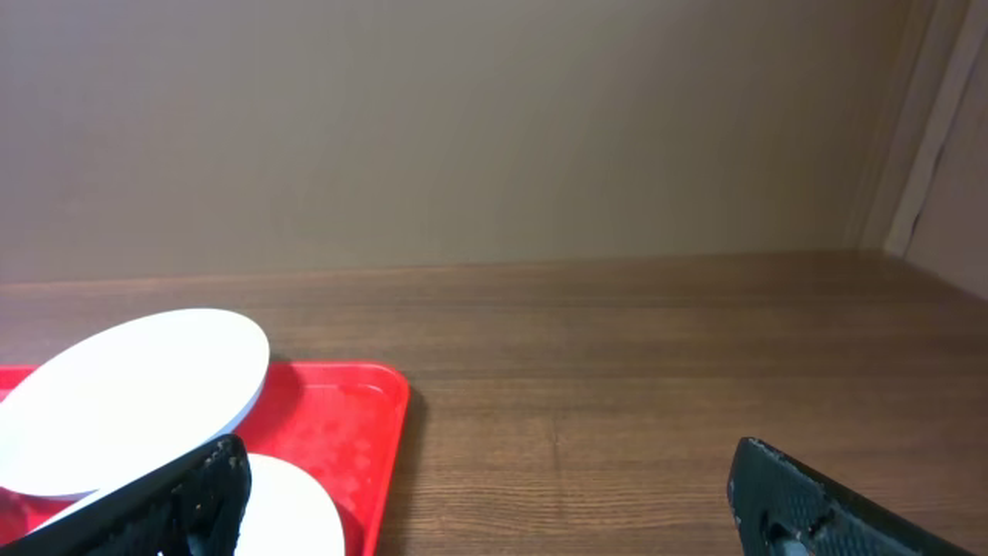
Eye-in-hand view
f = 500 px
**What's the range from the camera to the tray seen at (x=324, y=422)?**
0.369 m

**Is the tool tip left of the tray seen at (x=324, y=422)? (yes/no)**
no

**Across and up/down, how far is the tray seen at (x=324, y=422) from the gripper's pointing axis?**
left: 0.123 m, down: 0.181 m

